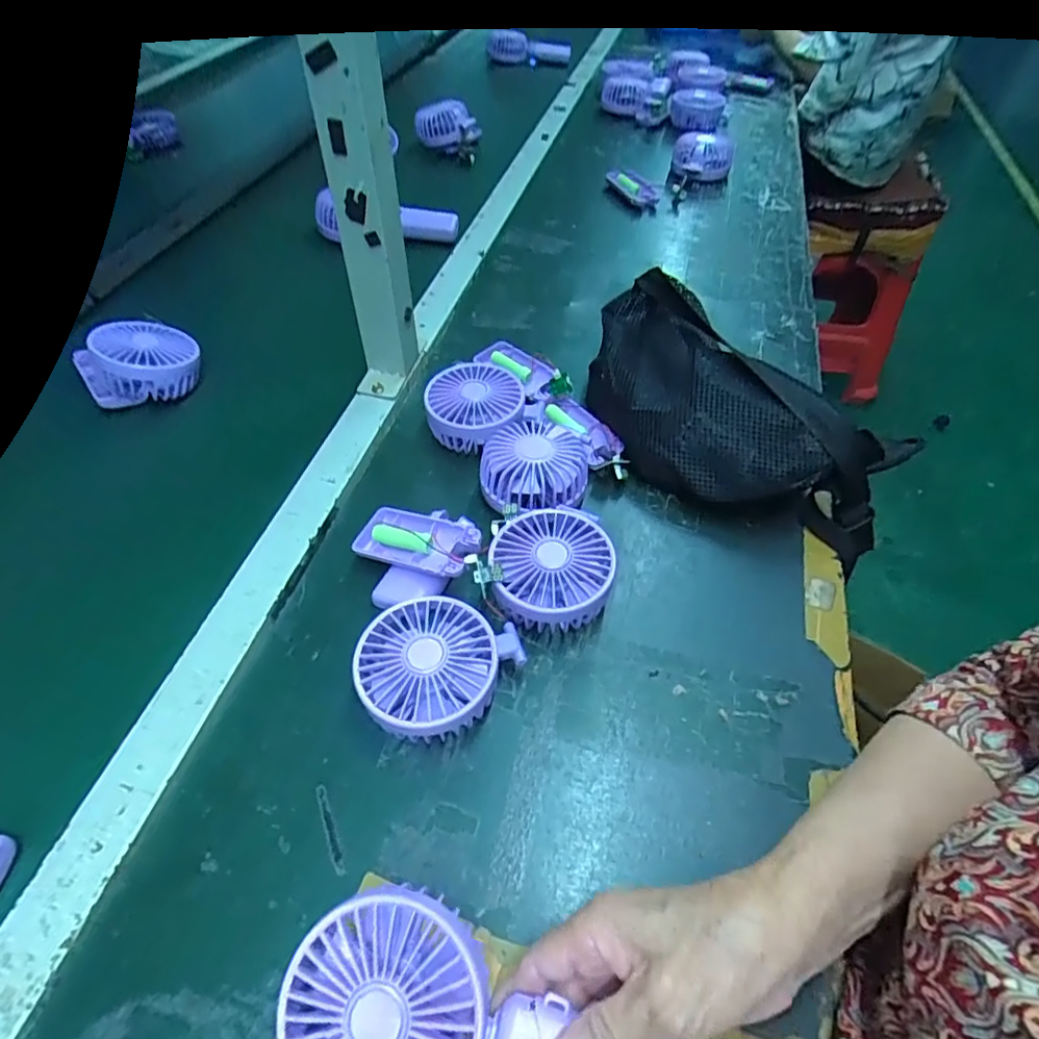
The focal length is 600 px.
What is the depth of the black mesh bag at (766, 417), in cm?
50.5
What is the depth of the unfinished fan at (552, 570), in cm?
42.8
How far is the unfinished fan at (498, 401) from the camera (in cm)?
55.3
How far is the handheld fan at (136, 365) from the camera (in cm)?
57.4
